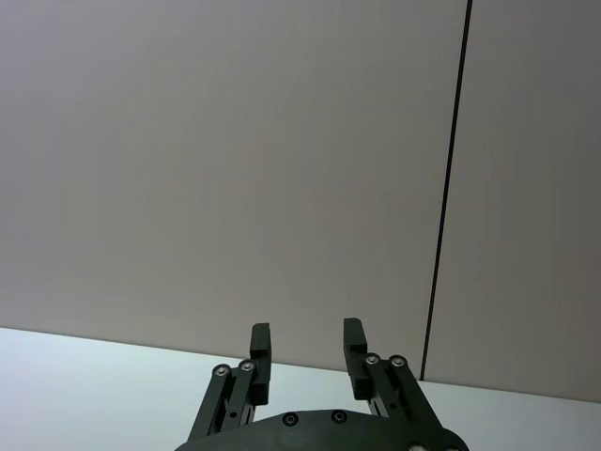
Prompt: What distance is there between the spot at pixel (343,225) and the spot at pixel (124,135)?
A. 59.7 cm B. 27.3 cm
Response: B.

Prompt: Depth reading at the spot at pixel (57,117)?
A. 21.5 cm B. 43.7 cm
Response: B.

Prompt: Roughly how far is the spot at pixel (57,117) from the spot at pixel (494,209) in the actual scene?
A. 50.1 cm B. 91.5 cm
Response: A.

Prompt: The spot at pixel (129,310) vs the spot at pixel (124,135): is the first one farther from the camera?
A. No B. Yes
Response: B.

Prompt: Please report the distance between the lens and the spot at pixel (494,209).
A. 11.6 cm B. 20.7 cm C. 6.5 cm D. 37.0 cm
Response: D.

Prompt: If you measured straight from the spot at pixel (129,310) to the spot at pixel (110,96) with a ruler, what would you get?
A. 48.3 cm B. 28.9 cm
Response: B.

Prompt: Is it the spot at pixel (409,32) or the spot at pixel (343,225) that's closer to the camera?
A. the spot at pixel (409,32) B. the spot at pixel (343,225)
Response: A.

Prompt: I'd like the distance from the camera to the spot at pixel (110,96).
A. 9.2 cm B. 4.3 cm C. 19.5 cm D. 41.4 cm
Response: D.

